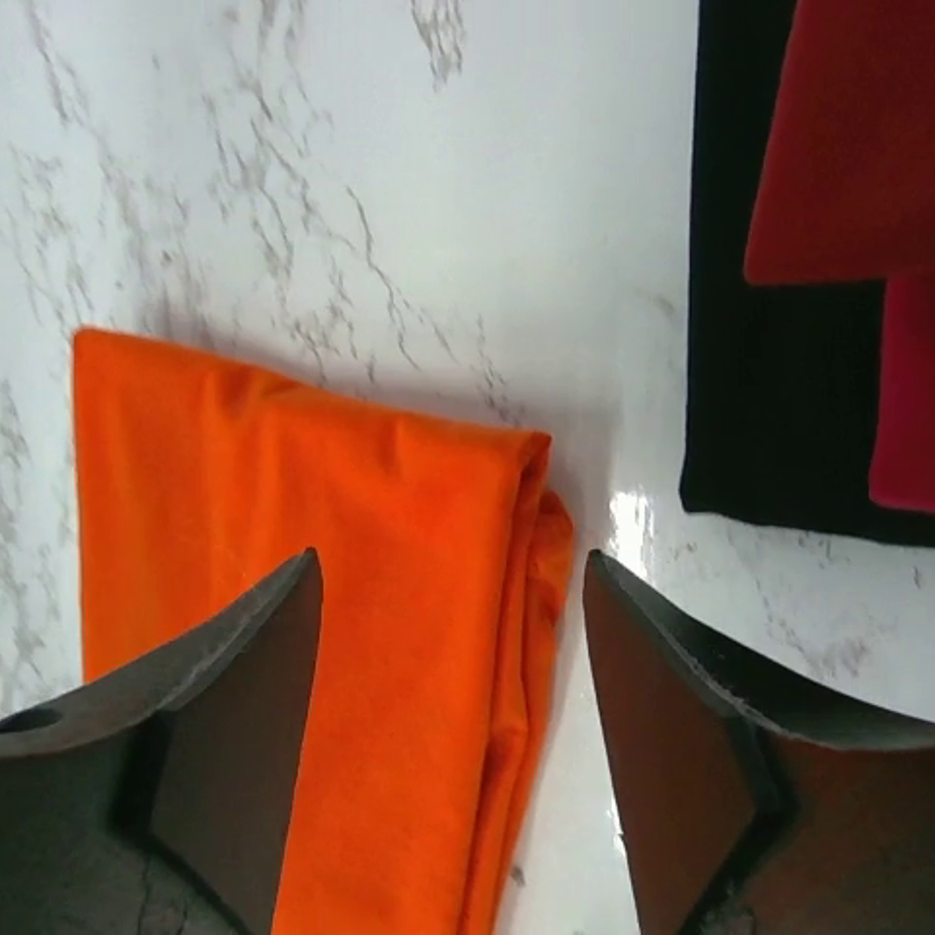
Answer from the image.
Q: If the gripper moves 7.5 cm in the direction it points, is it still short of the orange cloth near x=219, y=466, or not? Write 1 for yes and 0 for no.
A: 1
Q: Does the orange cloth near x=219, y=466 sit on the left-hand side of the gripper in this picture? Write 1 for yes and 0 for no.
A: 1
